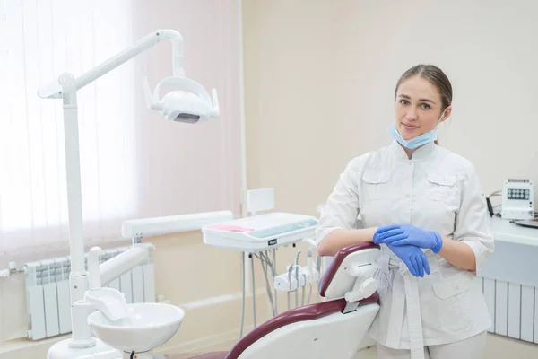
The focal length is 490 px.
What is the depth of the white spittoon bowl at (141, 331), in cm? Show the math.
Edge pixels: (93, 333), (184, 315)
Physical size ≈ 26.0 cm
Size in pixels = sqrt((184 - 93)^2 + (333 - 315)^2) = 93 px
Depth = focal length * physical size / size in pixels = 490 * 26.0 / 93 = 137.0 cm
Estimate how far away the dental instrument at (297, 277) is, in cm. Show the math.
Edge pixels: (298, 251), (295, 308)
Physical size ≈ 25.0 cm
Size in pixels = sqrt((298 - 295)^2 + (308 - 251)^2) = 57 px
Depth = focal length * physical size / size in pixels = 490 * 25.0 / 57 = 214.9 cm
